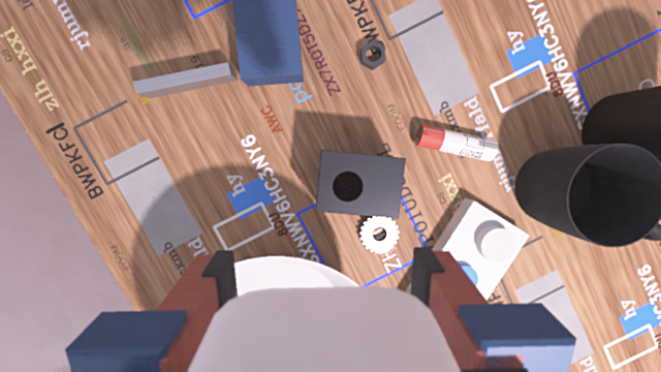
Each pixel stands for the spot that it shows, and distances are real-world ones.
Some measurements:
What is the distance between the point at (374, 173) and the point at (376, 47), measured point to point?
11 centimeters
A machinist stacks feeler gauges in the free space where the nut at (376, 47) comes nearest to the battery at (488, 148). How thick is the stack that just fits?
6 centimeters
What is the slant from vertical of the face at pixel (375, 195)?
90 degrees
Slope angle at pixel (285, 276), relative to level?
0 degrees
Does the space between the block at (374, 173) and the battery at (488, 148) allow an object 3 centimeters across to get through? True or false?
false
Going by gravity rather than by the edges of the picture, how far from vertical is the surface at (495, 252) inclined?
90 degrees
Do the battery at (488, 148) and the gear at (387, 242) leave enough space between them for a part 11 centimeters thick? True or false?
false
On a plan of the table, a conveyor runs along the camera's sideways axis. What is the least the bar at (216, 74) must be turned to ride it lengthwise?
12 degrees
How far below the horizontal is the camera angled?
84 degrees
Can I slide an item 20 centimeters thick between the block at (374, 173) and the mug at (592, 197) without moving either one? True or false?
false
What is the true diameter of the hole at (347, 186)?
2 centimeters
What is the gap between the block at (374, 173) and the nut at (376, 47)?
7 centimeters
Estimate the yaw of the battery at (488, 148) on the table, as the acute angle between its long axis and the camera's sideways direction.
12 degrees
